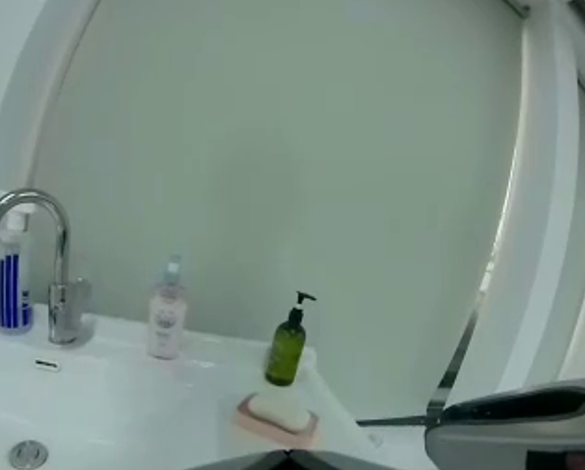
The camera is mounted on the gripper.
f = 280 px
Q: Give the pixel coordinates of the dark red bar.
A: Dark red bar not visible
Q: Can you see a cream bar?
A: Yes
